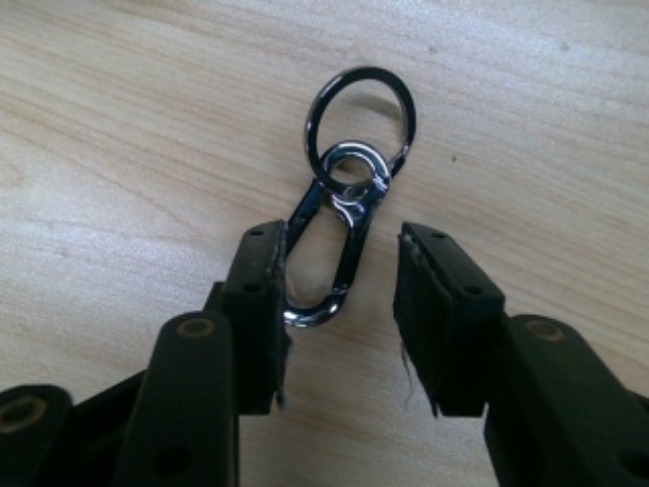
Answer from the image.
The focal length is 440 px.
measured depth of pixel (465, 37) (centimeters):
11.0
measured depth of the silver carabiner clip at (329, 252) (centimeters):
11.6
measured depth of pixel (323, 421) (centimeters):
12.3
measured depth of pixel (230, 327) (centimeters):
6.9
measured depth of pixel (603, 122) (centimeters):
11.4
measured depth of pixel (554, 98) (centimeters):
11.3
